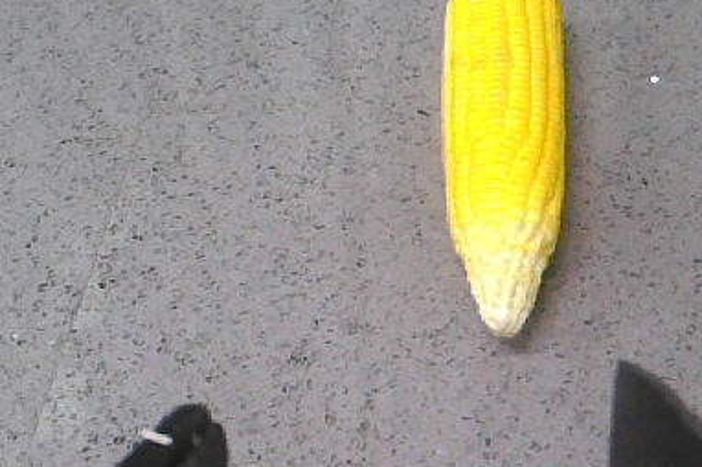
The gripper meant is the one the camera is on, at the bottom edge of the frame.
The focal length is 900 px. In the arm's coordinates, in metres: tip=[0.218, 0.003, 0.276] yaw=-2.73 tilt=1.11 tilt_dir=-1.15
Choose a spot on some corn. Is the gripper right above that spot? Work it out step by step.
Corn: pixel (508, 125)
Going straight down, the gripper lands: below the image
Offset right in the image ≈ 0.029 m
Offset up in the image ≈ 0.191 m
Image right, in the arm's axes = (cos(yaw), sin(yaw)) = (cos(-2.73), sin(-2.73)) = (-0.916, -0.400)
Image up, in the arm's axes = (-sin(yaw), cos(yaw)) = (0.400, -0.916)
Move = offset right × image right + offset up × image up = 0.029 × (-0.916, -0.400) + 0.191 × (0.400, -0.916) = (0.050, -0.187) m
Goal = tip + move = (0.218, 0.003) + (0.050, -0.187) = (0.268, -0.184) m
Distance to move = √(0.050² + (-0.187)²) = 0.194 m
Lined up (within 0.02 m)? 0.194 ≥ 0.02, so no
